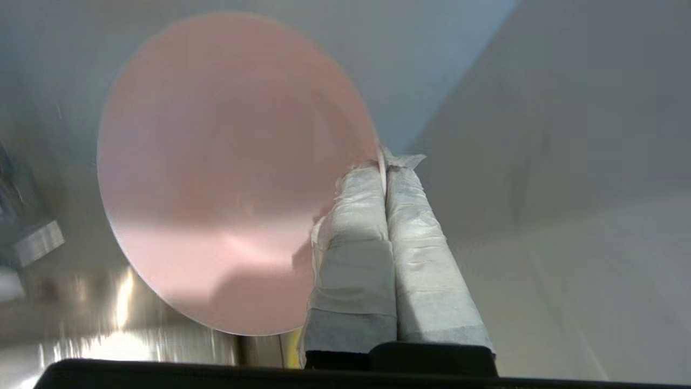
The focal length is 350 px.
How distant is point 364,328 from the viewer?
0.248 feet

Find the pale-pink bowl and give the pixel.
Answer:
(232, 173)

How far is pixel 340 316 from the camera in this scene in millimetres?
77
